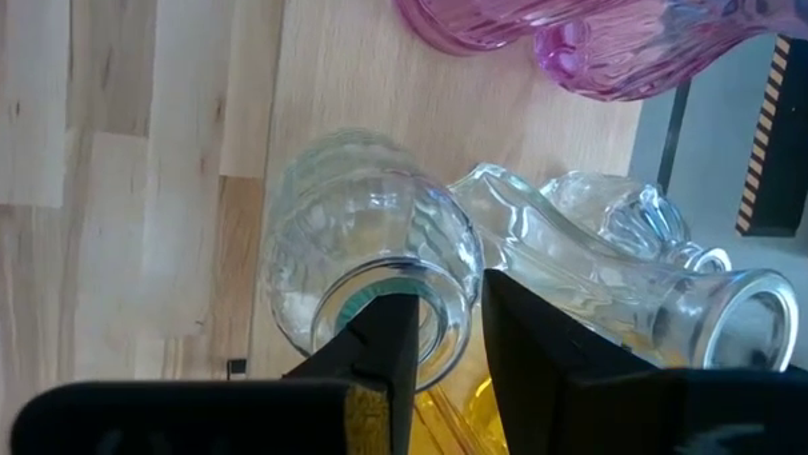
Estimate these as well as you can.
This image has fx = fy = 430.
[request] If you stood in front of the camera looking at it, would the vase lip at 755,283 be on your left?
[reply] yes
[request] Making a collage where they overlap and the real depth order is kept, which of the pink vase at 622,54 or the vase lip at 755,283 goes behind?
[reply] the pink vase
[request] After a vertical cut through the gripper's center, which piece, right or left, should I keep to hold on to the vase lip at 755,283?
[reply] right
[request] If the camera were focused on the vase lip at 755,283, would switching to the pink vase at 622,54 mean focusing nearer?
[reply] no
